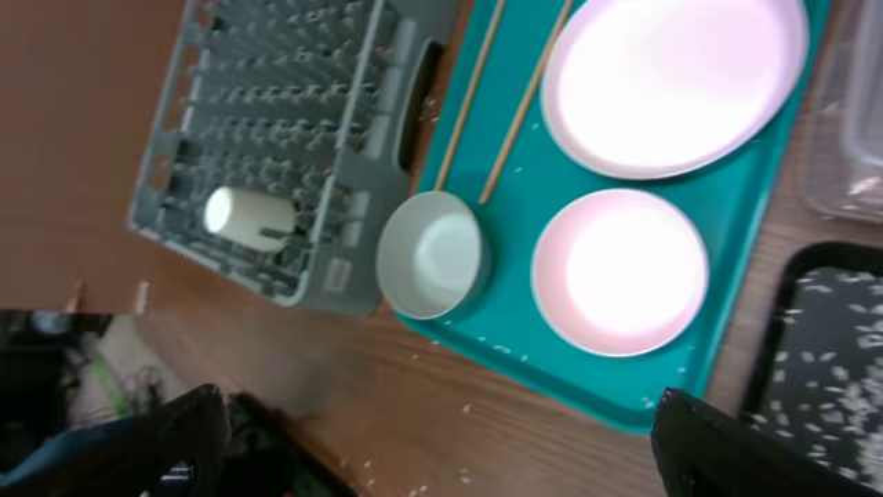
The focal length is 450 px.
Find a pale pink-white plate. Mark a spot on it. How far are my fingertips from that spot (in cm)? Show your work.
Where the fingertips would meet: pixel (436, 411), depth: about 9.5 cm
Pale pink-white plate: pixel (621, 257), depth: about 34.1 cm
Ahead = object depth - fingertip depth = 34.1 - 9.5 = 24.6 cm
Right of the fingertips: about 14.1 cm
Down from the fingertips: about -2.7 cm
Straight-line distance = sqrt(ahead^2 + right^2 + down^2) = sqrt(24.6^2 + 14.1^2 + (-2.7)^2) = 28.5 cm
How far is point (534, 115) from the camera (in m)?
0.427
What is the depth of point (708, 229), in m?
0.326
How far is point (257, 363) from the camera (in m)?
0.624
